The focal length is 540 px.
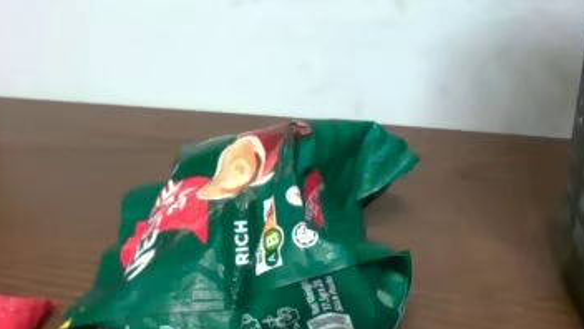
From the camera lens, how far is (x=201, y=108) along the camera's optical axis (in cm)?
66.5

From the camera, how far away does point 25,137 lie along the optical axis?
603 mm

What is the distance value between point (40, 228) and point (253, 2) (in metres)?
0.315

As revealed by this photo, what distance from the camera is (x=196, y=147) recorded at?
0.401m

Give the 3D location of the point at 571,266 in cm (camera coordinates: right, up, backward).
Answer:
(19.5, -7.1, -36.5)

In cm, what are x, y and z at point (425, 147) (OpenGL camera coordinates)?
(14.2, 1.8, -57.3)

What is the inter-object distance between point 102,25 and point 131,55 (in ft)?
0.149

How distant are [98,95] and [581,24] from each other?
1.797ft

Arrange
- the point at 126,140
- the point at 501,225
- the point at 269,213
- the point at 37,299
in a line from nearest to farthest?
the point at 269,213 → the point at 37,299 → the point at 501,225 → the point at 126,140

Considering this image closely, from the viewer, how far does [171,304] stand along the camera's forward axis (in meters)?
0.270

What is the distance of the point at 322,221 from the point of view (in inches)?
11.81

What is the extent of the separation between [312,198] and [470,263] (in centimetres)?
15.6

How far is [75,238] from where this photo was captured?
0.428 metres

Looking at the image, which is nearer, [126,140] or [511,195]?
[511,195]

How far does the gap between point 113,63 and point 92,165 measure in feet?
0.565

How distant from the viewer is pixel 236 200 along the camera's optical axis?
0.303 metres

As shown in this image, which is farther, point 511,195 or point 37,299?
point 511,195

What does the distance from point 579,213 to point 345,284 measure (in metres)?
0.180

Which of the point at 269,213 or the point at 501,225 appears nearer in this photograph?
the point at 269,213

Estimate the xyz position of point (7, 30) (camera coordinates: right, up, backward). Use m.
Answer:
(-0.342, 0.159, -0.672)

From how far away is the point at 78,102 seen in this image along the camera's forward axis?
2.285ft

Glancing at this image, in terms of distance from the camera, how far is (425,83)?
59.1 cm

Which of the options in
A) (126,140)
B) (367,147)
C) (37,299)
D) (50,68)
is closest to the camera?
(37,299)
